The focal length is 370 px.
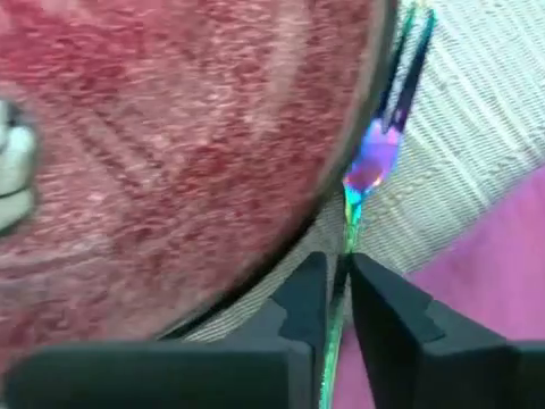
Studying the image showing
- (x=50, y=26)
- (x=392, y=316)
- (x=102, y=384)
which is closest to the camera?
(x=102, y=384)

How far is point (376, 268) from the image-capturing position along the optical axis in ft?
0.296

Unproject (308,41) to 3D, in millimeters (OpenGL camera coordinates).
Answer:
(11, 50, -112)

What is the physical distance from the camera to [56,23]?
110mm

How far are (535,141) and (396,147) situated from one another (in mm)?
54

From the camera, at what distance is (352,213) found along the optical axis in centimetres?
12.1

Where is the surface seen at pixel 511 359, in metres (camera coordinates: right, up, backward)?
(0.025, -0.016, -0.036)

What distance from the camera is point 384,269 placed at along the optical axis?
0.293ft

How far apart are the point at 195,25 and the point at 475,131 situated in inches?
3.88

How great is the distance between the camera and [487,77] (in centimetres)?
12.4

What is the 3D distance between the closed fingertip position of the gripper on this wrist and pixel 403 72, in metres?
0.070

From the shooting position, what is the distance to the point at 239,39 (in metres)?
0.112

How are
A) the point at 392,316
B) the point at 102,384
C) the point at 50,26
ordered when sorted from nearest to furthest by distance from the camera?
the point at 102,384 → the point at 392,316 → the point at 50,26

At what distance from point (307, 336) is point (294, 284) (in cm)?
2.2

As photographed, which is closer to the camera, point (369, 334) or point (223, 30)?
point (369, 334)

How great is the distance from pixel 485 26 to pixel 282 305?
0.404ft

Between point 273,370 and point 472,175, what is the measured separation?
4.58 inches

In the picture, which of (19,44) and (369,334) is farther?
(19,44)

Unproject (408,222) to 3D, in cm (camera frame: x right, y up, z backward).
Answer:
(4.7, -0.6, -12.2)

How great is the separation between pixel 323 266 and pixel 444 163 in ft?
0.206

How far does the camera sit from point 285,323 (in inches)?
2.51

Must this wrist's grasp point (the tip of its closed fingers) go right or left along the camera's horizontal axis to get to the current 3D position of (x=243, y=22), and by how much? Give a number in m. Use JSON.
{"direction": "left", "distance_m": 0.030}

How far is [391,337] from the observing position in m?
0.071

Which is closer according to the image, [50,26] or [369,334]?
[369,334]

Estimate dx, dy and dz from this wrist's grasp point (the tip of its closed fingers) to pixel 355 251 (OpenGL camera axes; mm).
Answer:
(7, 4, -14)

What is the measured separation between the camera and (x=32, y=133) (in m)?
0.112
